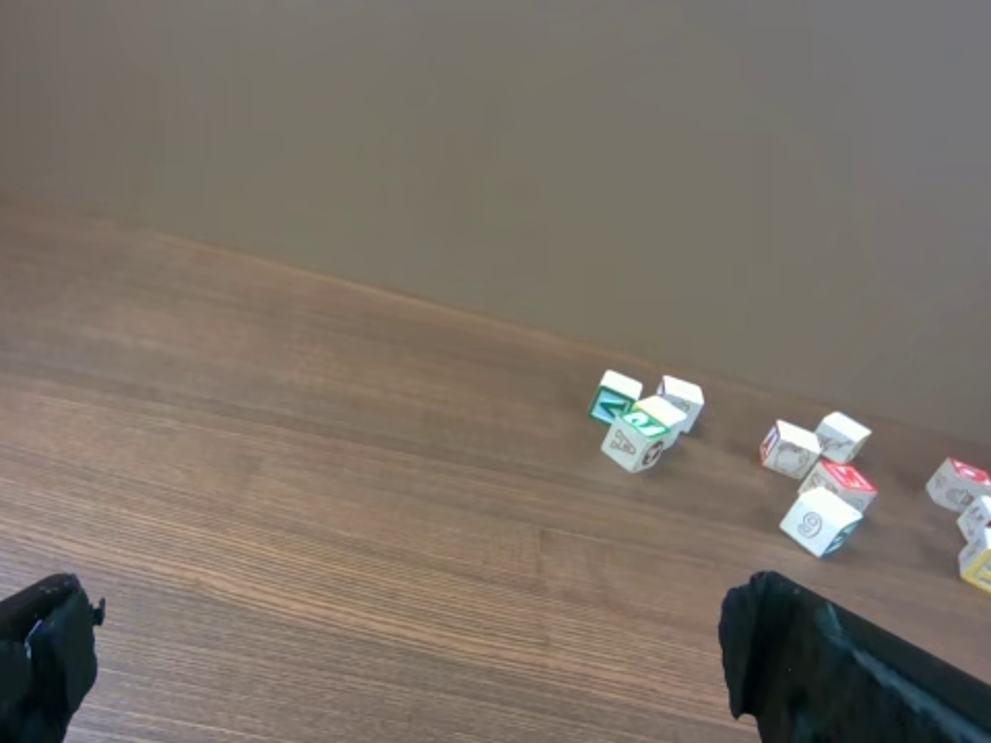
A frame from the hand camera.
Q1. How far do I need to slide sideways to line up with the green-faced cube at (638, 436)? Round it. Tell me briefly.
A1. 0.15 metres right, roughly.

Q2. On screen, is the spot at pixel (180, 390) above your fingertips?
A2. Yes.

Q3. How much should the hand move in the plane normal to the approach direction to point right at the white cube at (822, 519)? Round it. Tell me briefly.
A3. The gripper should go 0.25 metres right and 0.19 metres down.

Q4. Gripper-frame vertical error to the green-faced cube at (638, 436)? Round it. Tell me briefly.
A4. You'd move 0.16 metres down.

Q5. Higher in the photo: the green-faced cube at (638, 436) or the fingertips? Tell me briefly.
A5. In the photo, the green-faced cube at (638, 436) appears higher than the fingertips.

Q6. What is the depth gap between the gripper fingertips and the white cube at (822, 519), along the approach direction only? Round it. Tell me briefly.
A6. 0.27 metres along the approach axis.

